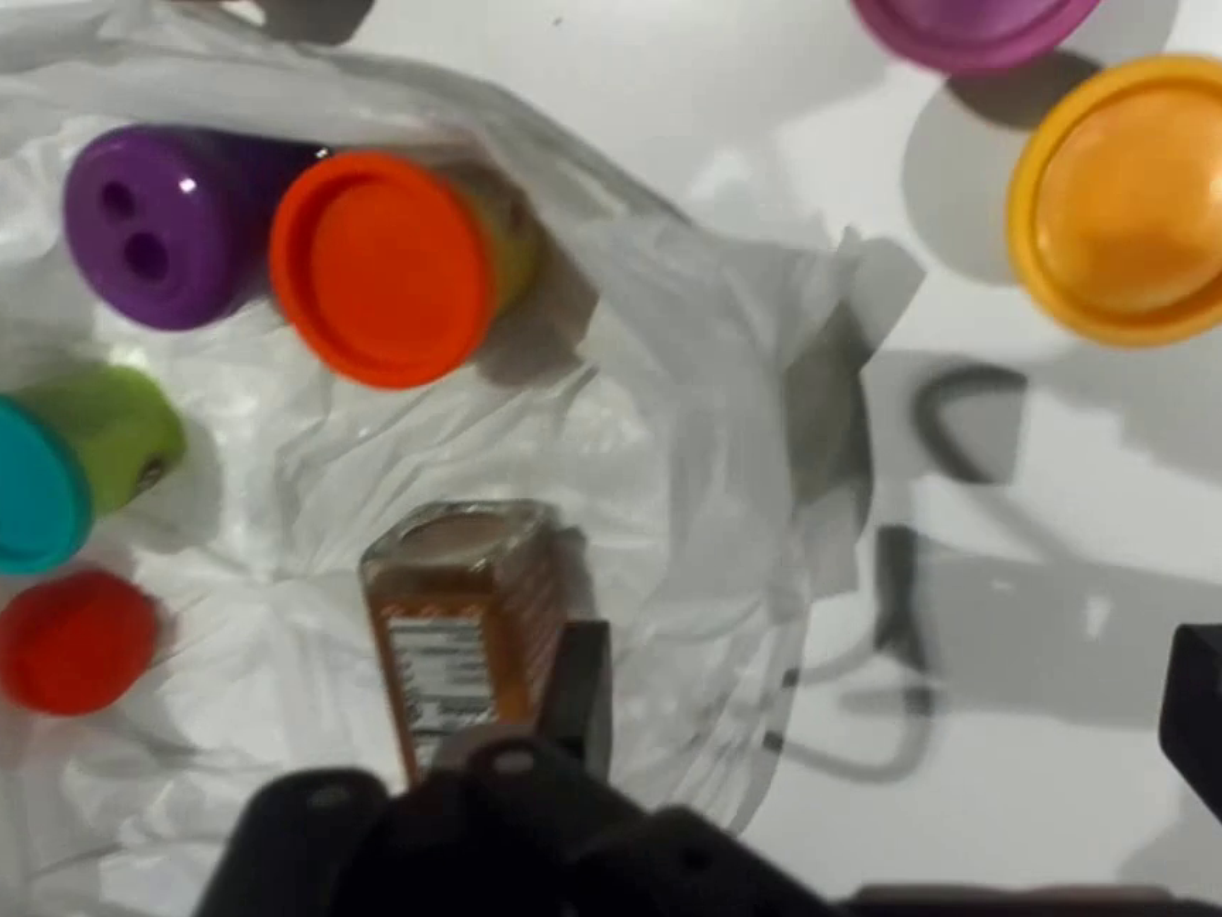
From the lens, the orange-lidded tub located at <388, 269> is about 23 cm away.
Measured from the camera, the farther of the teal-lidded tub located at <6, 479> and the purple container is the teal-lidded tub.
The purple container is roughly 5 cm across.
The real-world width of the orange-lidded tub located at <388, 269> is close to 5 cm.
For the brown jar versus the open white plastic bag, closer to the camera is the open white plastic bag.
